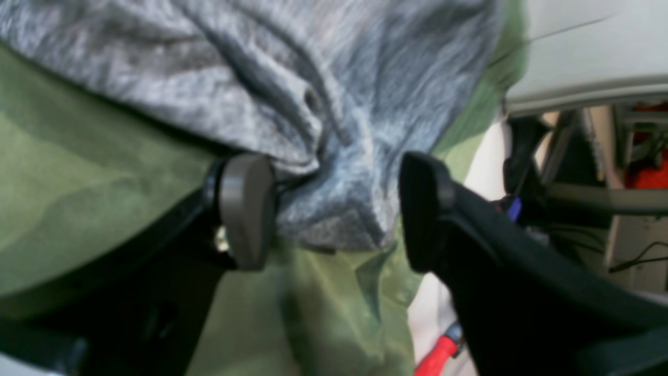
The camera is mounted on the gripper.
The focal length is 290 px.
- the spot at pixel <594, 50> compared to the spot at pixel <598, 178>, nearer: The spot at pixel <594, 50>
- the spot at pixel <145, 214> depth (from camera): 118 mm
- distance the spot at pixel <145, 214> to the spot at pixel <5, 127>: 51 mm
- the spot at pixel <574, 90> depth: 272 mm
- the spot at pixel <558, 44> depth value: 307 mm
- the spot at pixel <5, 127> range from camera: 93 mm
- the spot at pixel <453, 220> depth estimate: 73 mm
